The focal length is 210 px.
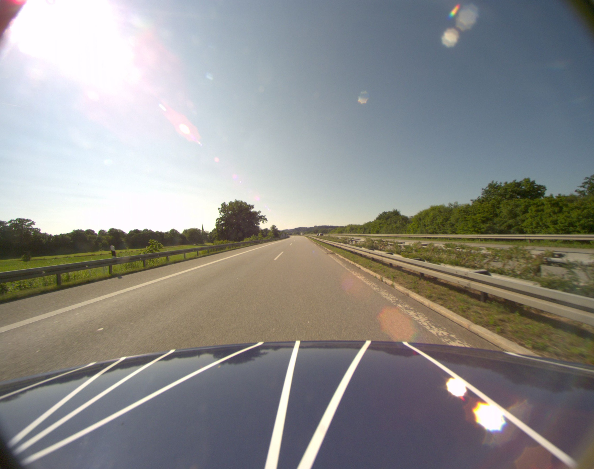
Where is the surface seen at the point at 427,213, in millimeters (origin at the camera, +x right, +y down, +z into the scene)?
(19591, -3564, 31624)

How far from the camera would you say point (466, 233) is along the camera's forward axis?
22.2 metres

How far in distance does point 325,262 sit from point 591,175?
38.3 meters

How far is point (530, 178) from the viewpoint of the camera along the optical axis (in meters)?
31.1

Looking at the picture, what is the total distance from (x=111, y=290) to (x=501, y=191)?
147ft

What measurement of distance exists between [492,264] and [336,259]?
28.0 ft

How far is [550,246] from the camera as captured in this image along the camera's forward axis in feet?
42.9

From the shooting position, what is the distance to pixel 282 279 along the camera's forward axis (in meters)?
7.81

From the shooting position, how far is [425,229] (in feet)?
103

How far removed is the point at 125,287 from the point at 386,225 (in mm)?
46483

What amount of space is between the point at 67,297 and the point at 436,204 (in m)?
38.3

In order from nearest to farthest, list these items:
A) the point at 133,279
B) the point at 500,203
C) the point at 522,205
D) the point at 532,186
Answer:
the point at 133,279
the point at 522,205
the point at 500,203
the point at 532,186

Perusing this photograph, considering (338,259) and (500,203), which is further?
(500,203)

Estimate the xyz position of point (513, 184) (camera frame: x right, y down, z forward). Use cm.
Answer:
(3209, -771, 3105)

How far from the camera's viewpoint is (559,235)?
49.1 feet

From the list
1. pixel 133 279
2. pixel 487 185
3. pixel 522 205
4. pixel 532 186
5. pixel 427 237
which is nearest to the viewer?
pixel 133 279

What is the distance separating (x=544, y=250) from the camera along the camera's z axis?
40.3 ft

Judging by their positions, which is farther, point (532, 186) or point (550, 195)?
point (532, 186)

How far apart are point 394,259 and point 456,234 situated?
2266cm

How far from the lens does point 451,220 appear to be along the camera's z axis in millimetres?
26204

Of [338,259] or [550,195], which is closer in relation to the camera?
[338,259]

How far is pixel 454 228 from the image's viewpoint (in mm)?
25155

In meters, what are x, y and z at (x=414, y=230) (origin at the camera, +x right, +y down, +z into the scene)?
(19.04, -1.02, 34.03)
